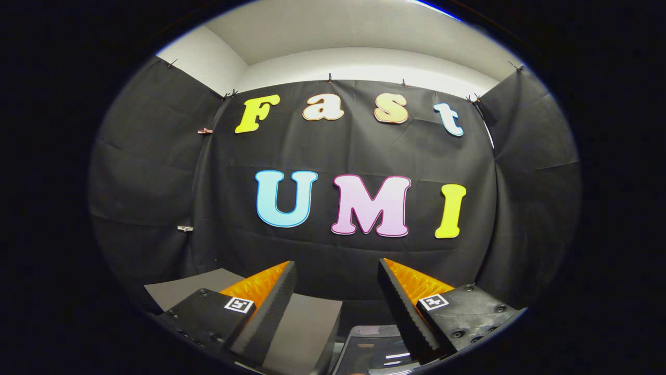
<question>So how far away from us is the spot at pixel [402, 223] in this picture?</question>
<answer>The camera is 24.8 in from the spot at pixel [402, 223].</answer>
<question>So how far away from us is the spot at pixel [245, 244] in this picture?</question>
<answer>The camera is 26.7 in from the spot at pixel [245, 244].</answer>
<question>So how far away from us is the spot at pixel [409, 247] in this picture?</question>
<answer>The camera is 23.8 in from the spot at pixel [409, 247].</answer>
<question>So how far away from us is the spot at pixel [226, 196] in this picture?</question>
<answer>The camera is 28.9 in from the spot at pixel [226, 196].</answer>
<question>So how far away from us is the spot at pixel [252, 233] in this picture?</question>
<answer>The camera is 27.0 in from the spot at pixel [252, 233].</answer>
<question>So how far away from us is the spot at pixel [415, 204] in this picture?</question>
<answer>The camera is 25.3 in from the spot at pixel [415, 204].</answer>
